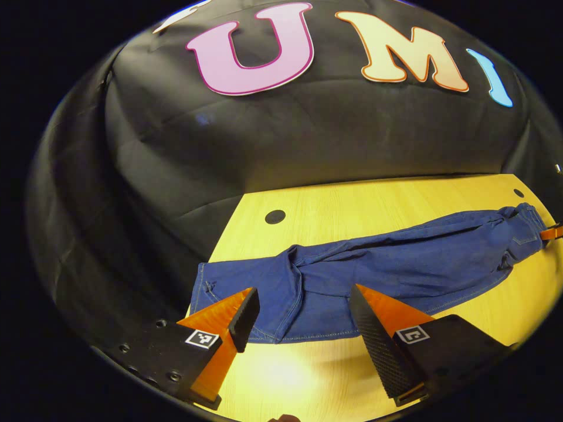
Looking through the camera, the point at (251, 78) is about 340 mm away.
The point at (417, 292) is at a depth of 198 mm.
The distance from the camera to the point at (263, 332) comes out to 242 mm.
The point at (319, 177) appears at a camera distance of 543 mm.
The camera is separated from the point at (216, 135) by 483 mm.
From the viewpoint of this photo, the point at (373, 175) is 487 mm away.
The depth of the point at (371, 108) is 347 mm.
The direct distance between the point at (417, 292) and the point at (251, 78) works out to 586 mm.
